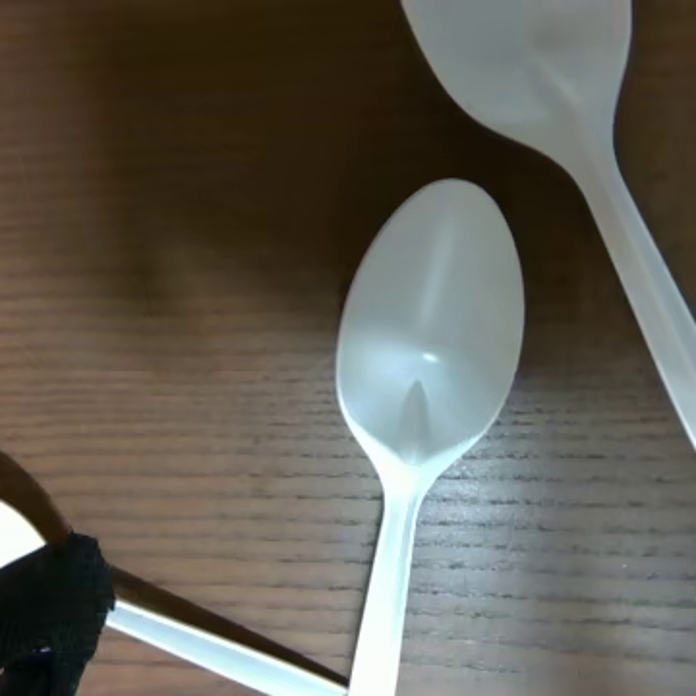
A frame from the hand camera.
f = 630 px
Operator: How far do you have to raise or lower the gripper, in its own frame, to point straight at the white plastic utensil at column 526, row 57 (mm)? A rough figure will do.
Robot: 70 millimetres up
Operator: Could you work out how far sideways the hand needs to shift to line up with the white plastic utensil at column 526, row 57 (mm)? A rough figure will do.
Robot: 26 millimetres right
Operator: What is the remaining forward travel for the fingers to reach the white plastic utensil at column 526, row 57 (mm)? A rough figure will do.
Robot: Around 58 millimetres
